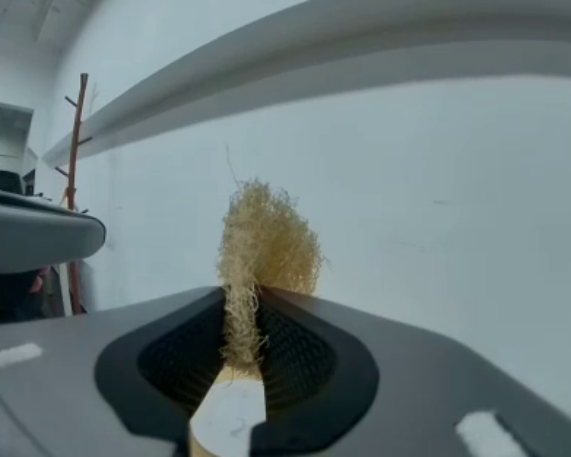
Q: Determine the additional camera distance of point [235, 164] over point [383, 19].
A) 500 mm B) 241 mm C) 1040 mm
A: B
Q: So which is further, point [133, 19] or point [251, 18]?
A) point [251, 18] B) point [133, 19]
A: B
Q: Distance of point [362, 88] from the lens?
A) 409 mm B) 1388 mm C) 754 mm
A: A
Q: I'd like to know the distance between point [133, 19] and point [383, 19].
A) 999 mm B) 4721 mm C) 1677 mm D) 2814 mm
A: A
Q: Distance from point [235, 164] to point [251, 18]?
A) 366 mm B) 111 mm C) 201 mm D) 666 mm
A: A
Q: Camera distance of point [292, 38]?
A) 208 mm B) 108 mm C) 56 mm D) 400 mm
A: D
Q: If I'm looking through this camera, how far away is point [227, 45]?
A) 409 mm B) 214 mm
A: A
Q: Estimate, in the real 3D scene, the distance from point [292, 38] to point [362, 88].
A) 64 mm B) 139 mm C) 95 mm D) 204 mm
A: D
